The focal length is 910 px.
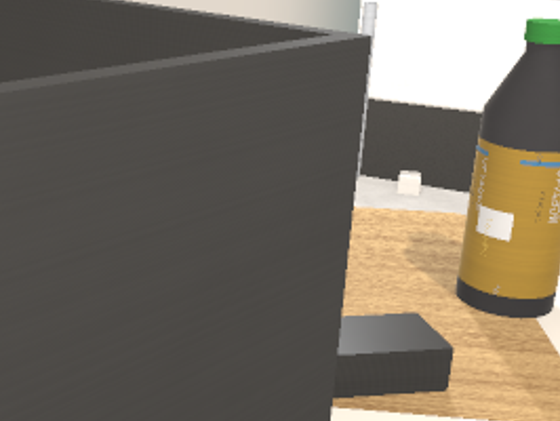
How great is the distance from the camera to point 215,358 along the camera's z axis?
1.168 ft

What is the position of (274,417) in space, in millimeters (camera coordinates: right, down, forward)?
(-3, 91, 403)

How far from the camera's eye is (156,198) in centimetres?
30.5

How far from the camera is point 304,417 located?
16.66 inches

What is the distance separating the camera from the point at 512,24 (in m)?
1.783

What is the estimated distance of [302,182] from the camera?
0.372 meters

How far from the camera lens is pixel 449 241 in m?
0.809

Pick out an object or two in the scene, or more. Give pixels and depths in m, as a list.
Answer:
- bottle (525, 179): 0.637 m

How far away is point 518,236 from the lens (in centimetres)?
65.0

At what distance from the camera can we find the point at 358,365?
0.536m
